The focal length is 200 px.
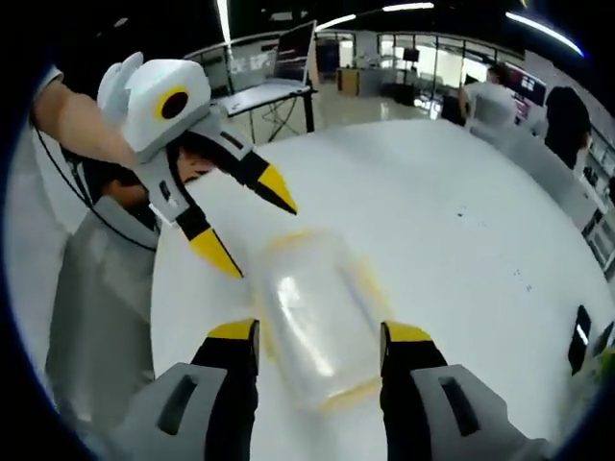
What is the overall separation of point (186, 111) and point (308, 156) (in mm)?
412

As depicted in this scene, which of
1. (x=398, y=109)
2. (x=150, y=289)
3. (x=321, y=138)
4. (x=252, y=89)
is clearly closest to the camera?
(x=150, y=289)

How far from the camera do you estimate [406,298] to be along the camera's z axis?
0.238 m

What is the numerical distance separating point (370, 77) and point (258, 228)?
501.9cm

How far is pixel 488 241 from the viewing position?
27.7 centimetres

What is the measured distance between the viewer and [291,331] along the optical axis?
223 millimetres

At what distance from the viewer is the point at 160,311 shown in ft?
0.783

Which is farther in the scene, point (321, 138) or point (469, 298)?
point (321, 138)

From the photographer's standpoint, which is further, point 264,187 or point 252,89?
point 252,89

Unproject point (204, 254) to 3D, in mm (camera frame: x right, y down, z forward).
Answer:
(-84, 15, 136)

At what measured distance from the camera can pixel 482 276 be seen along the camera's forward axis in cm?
23.7

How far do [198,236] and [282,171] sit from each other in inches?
14.04

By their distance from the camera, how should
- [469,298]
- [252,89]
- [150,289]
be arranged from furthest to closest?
1. [252,89]
2. [150,289]
3. [469,298]

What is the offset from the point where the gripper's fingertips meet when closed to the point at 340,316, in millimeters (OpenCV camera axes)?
(18, 45, 104)

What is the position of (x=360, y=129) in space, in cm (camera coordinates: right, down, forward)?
(15.2, -35.7, 61.8)

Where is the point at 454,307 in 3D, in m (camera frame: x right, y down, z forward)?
(0.186, 0.100, 0.217)

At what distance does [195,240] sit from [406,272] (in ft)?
0.844

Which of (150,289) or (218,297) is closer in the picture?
(218,297)

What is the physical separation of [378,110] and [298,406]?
13.346ft

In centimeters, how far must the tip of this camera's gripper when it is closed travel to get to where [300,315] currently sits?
12.2

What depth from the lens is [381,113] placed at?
3.033 meters

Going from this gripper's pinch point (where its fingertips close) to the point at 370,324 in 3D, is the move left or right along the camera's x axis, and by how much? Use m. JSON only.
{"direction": "right", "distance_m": 0.054}

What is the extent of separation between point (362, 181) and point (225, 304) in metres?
0.344

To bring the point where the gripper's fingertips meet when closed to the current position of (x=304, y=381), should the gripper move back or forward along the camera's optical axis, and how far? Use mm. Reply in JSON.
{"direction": "forward", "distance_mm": 54}

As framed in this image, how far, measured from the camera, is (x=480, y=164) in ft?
1.514

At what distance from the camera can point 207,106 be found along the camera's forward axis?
12.6cm

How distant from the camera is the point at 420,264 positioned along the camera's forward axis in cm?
26.8
